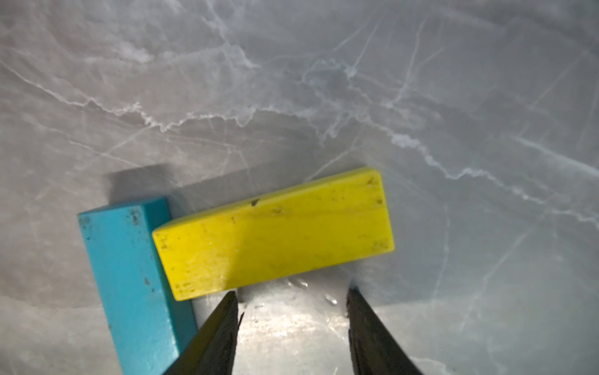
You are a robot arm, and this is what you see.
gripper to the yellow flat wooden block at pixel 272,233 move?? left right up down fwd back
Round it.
1 centimeter to the left / 4 centimeters up / 0 centimeters forward
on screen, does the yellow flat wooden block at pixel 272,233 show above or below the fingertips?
above
